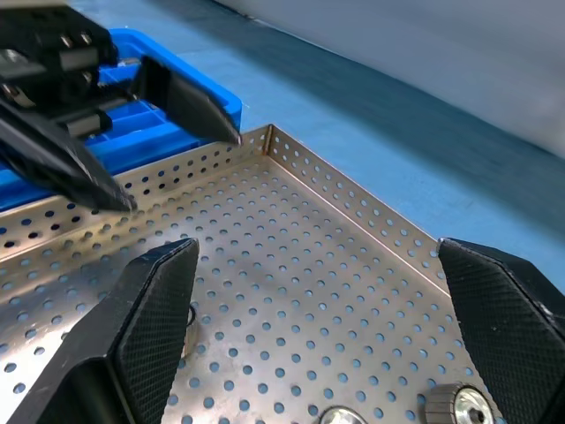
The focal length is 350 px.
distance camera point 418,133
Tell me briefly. Approximately 18.3 inches.
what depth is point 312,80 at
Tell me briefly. 21.3 inches, roughly.
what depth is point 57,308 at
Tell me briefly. The camera is 8.8 inches from point 57,308.
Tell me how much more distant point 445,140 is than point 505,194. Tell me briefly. Depth difference is 2.8 inches.
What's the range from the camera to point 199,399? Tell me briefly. Somewhere near 7.8 inches.
